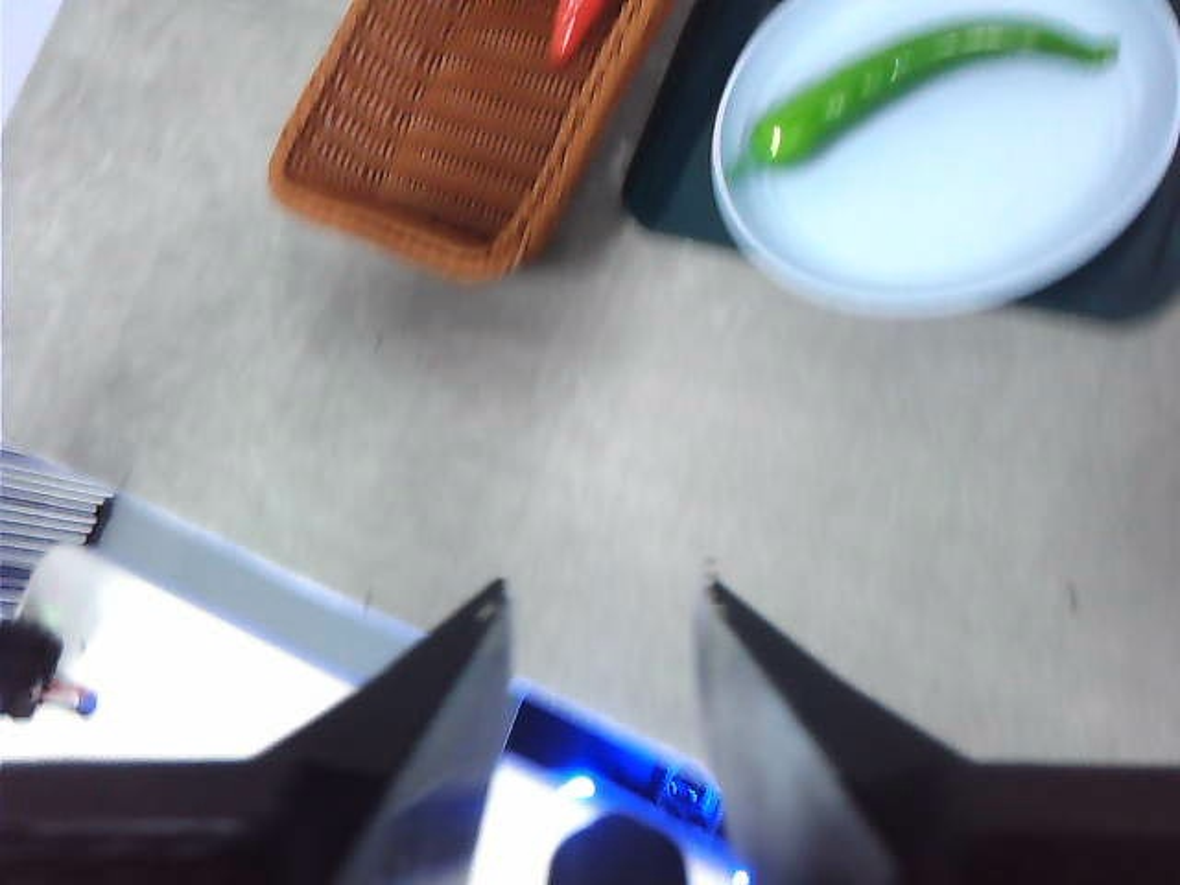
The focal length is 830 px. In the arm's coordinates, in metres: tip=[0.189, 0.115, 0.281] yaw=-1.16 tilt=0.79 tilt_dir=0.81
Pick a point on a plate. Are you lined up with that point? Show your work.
Plate: pixel (998, 176)
Where the gripper would land if it went straight down: (827, 704)
Offset right in the picture ≈ 0.097 m
Offset up in the picture ≈ 0.232 m
Picture right, in the arm's axes = (cos(yaw), sin(yaw)) = (cos(-1.16), sin(-1.16)) = (0.399, -0.917)
Picture up, in the arm's axes = (-sin(yaw), cos(yaw)) = (0.917, 0.399)
Move = offset right × picture right + offset up × picture up = 0.097 × (0.399, -0.917) + 0.232 × (0.917, 0.399) = (0.251, 0.004) m
Goal = tip + move = (0.189, 0.115) + (0.251, 0.004) = (0.440, 0.119) m
Length of the move = √(0.251² + 0.004²) = 0.251 m
Lined up (within 0.02 m)? 0.251 ≥ 0.02, so no
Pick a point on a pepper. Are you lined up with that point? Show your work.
Pepper: pixel (817, 115)
Where the gripper would land if it went straight down: (827, 704)
Offset right in the picture ≈ 0.021 m
Offset up in the picture ≈ 0.264 m
Picture right, in the arm's axes = (cos(yaw), sin(yaw)) = (cos(-1.16), sin(-1.16)) = (0.399, -0.917)
Picture up, in the arm's axes = (-sin(yaw), cos(yaw)) = (0.917, 0.399)
Move = offset right × picture right + offset up × picture up = 0.021 × (0.399, -0.917) + 0.264 × (0.917, 0.399) = (0.250, 0.086) m
Goal = tip + move = (0.189, 0.115) + (0.250, 0.086) = (0.439, 0.201) m
Length of the move = √(0.250² + 0.086²) = 0.264 m
Lined up (within 0.02 m)? 0.264 ≥ 0.02, so no
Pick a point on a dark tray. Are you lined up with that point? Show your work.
Dark tray: pixel (1132, 277)
Where the gripper would land if it went straight down: (827, 704)
Offset right in the picture ≈ 0.142 m
Offset up in the picture ≈ 0.173 m
Picture right, in the arm's axes = (cos(yaw), sin(yaw)) = (cos(-1.16), sin(-1.16)) = (0.399, -0.917)
Picture up, in the arm's axes = (-sin(yaw), cos(yaw)) = (0.917, 0.399)
Move = offset right × picture right + offset up × picture up = 0.142 × (0.399, -0.917) + 0.173 × (0.917, 0.399) = (0.215, -0.061) m
Goal = tip + move = (0.189, 0.115) + (0.215, -0.061) = (0.404, 0.054) m
Length of the move = √(0.215² + (-0.061)²) = 0.223 m
Lined up (within 0.02 m)? 0.223 ≥ 0.02, so no
